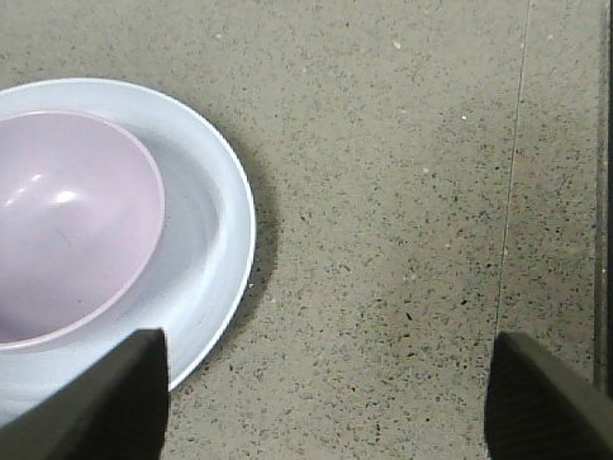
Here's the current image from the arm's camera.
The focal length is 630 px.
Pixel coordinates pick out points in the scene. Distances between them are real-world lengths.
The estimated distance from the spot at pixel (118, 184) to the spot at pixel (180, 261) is 5.8cm.
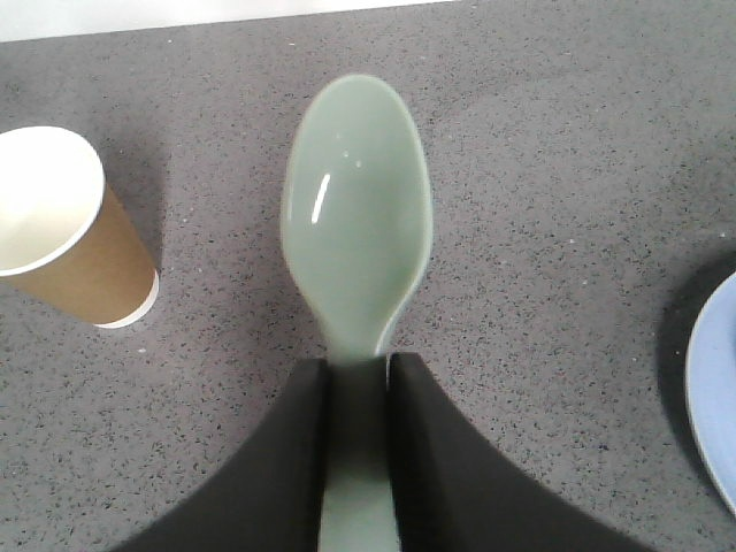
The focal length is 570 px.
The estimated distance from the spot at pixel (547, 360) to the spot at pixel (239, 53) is 37.0cm.
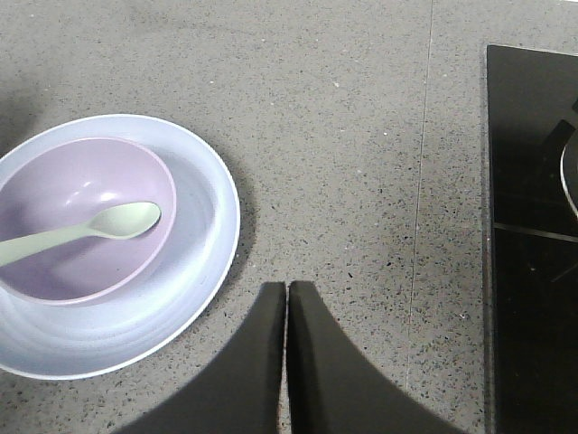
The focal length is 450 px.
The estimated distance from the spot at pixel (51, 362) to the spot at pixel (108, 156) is 15.6cm.
